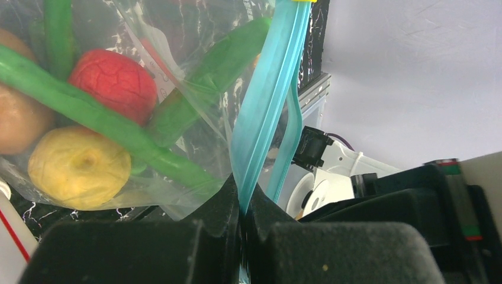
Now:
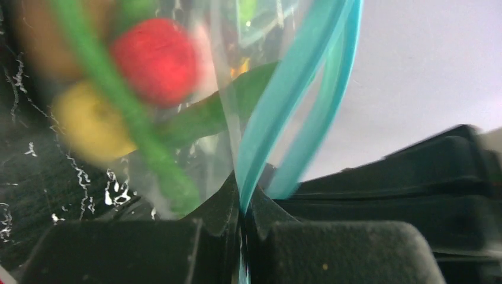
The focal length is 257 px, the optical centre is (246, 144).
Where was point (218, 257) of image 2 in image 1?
on the gripper
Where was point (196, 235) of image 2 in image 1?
on the gripper
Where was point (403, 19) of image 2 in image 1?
out of view
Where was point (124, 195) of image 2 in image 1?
hidden
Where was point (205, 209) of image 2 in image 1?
on the gripper
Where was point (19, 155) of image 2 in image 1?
hidden
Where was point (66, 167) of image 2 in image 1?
hidden
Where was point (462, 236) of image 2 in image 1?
moved
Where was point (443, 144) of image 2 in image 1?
moved
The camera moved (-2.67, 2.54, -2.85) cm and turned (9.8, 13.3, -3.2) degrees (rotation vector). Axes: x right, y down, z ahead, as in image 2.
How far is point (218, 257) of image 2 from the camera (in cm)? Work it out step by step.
Same point in image 1: it moves with the camera, so can't triangulate
Depth by eye ~ 5.0 cm
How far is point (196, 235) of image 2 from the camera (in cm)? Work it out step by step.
Same point in image 1: it moves with the camera, so can't triangulate
Depth by eye ~ 3.3 cm
